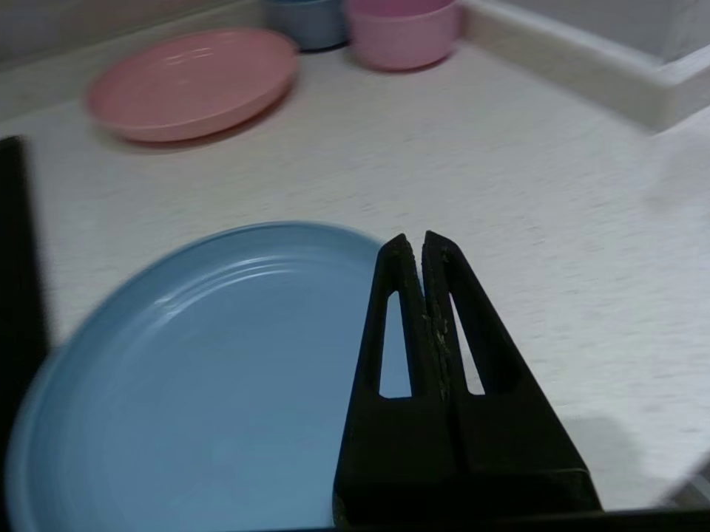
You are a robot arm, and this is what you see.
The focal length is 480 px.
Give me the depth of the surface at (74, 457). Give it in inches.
9.4 in
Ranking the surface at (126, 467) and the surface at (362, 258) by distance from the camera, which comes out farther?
The surface at (362, 258)
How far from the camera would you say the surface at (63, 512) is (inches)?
8.6 in
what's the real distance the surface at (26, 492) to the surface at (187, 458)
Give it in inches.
2.5 in
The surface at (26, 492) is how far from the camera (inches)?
8.4 in
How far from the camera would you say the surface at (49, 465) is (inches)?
9.1 in
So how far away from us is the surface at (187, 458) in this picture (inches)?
9.4 in
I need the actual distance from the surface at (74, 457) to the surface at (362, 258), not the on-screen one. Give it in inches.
7.0 in
